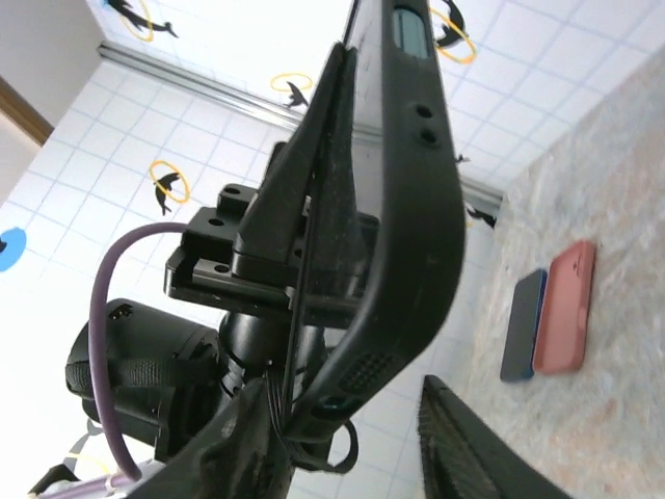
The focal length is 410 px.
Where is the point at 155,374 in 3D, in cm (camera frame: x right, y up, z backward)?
(-8.9, -6.1, -19.8)

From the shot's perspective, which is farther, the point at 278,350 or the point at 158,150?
the point at 158,150

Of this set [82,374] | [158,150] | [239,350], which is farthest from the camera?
[158,150]

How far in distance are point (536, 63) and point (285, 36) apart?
0.411m

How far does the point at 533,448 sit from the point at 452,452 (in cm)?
43.6

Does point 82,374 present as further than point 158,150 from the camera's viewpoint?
No

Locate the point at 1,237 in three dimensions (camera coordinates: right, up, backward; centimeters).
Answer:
(-65.8, 2.5, -78.9)

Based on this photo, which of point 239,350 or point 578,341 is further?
point 578,341

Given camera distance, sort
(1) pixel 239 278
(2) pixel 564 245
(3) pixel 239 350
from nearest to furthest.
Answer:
(1) pixel 239 278 < (3) pixel 239 350 < (2) pixel 564 245

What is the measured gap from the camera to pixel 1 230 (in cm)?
79.3

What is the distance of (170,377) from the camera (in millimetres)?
198

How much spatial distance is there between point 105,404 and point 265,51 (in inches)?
28.06

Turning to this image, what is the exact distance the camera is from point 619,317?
366 millimetres

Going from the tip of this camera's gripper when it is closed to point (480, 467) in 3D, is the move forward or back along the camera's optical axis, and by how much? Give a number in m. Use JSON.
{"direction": "back", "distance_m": 0.037}

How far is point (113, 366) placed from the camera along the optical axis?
20.0 centimetres

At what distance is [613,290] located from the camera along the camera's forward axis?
0.388 metres

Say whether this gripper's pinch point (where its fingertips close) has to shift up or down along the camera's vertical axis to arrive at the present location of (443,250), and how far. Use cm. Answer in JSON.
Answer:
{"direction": "up", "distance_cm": 3.5}

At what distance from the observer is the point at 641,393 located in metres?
0.310

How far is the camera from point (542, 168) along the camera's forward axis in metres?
0.680

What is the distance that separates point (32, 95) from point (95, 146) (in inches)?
57.24

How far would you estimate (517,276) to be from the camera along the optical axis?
24.15 inches

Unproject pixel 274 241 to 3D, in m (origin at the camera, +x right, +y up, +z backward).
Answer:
(-0.022, 0.003, -0.144)

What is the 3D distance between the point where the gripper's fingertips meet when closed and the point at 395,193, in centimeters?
6.0

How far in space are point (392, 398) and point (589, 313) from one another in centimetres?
44.0

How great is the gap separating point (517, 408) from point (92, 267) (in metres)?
0.774

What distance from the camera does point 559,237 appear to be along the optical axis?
53.6cm

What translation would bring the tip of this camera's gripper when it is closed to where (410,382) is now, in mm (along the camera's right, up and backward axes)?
(140, -217, -681)
